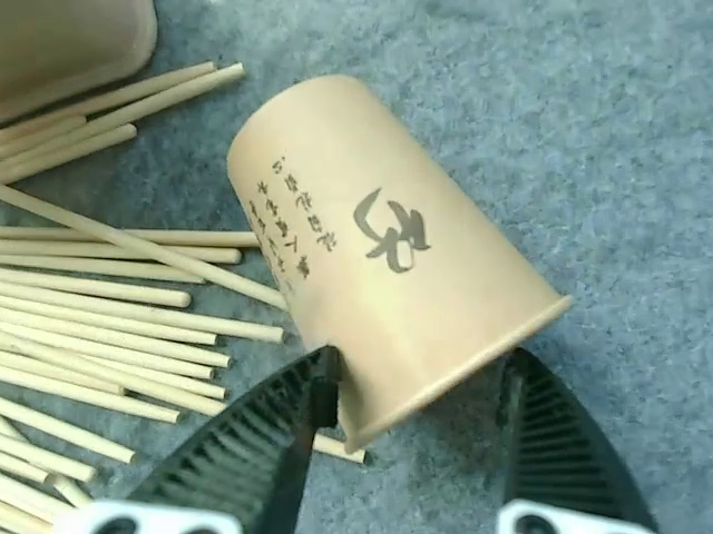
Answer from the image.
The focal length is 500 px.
Q1. i need the depth for the point at (x=283, y=445)
No need to be exact.
A1. 9 cm.

Q2. From this vantage point, how far off is the point at (x=435, y=32)? No need to be exact.
A2. 18 cm.

Q3. which is deeper the point at (x=691, y=280) or the point at (x=506, y=328)
A3. The point at (x=691, y=280).

Q4. please estimate depth for the point at (x=368, y=506)
No need to be exact.
A4. 18 cm.

Q5. Next, the distance between the point at (x=691, y=280) and the point at (x=281, y=474). No need to be exact.
A5. 14 cm.

Q6. Please report the distance between the lens and the point at (x=281, y=474). No need to be exact.
A6. 9 cm.

Q7. Camera distance of the point at (x=259, y=229)? No need to be exact.
A7. 14 cm.

Q8. how far is it the point at (x=506, y=328) to the point at (x=435, y=32)
No need to be exact.
A8. 13 cm.

